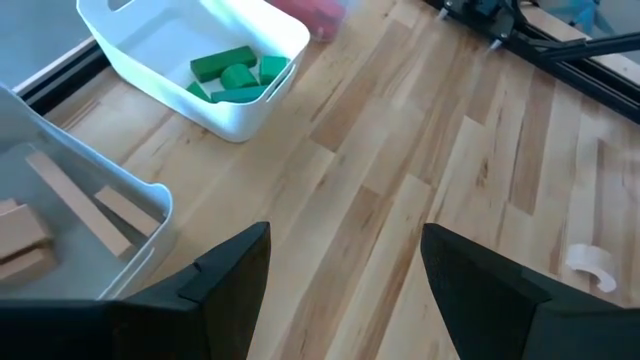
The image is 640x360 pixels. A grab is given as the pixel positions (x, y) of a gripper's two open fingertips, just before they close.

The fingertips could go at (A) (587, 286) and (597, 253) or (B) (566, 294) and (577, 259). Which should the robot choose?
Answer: A

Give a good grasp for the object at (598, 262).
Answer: [[585, 293], [595, 243]]

